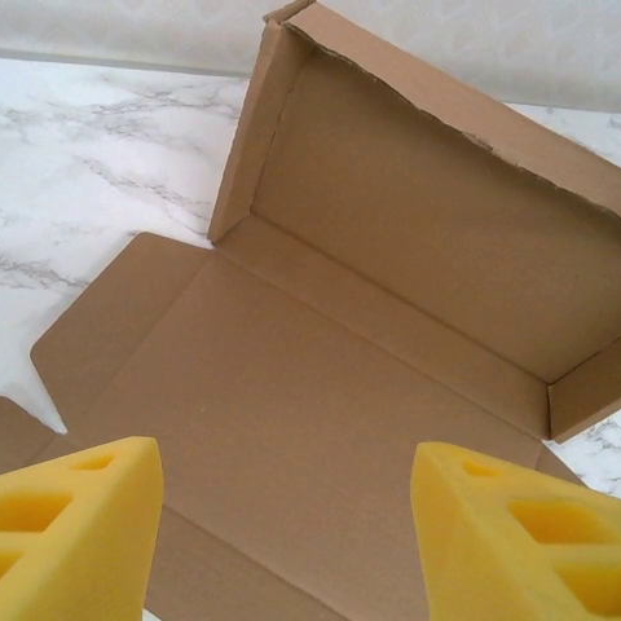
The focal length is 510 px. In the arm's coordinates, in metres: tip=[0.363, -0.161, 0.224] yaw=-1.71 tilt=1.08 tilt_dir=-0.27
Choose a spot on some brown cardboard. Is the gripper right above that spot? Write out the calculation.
Brown cardboard: at (431, 271)
Spot straight below the gripper: (197, 561)
Offset right in the picture ~ 0.140 m
Offset up in the picture ~ 0.185 m
Picture right, in the arm's axes = (cos(yaw), sin(yaw)) = (cos(-1.71), sin(-1.71)) = (-0.139, -0.990)
Picture up, in the arm's axes = (-sin(yaw), cos(yaw)) = (0.990, -0.139)
Move = offset right * picture right + offset up * picture up = 0.140 * (-0.139, -0.990) + 0.185 * (0.990, -0.139) = (0.164, -0.164) m
Target = tip + move = (0.363, -0.161) + (0.164, -0.164) = (0.527, -0.325) m
Distance to move = sqrt(0.164**2 + (-0.164)**2) = 0.232 m
Lined up (within 0.02 m)? 0.232 >= 0.02, so no
